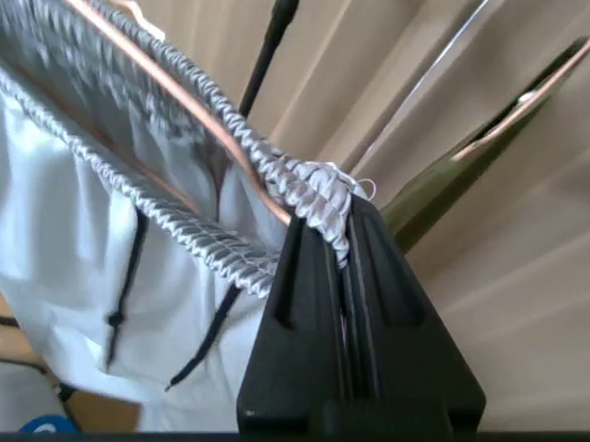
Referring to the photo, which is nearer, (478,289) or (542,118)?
(542,118)

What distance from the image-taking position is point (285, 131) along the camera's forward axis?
0.998 meters

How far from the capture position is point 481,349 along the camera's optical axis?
84.7 cm

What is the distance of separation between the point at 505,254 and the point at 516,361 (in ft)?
0.824

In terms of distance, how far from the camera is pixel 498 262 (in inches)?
28.27

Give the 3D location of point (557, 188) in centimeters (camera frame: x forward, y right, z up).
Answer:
(58.2, 39.1, 4.9)

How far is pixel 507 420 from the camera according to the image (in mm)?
876

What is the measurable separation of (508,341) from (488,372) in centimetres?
11.8

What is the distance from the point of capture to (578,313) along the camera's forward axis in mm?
647

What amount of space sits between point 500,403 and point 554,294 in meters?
0.346

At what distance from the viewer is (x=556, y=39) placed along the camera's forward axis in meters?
0.497

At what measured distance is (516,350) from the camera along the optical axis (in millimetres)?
777

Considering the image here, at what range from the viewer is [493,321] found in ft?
2.590

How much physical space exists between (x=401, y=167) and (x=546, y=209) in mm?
278

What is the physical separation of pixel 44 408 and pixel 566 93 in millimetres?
1096

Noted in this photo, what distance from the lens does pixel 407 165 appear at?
786 mm

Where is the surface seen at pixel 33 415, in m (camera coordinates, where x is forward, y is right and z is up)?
(0.814, -0.532, -0.397)

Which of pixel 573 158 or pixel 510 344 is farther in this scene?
pixel 510 344

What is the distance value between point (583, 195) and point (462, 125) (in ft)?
0.681

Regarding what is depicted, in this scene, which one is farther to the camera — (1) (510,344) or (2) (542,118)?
(1) (510,344)

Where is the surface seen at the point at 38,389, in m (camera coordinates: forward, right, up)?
(0.860, -0.551, -0.363)
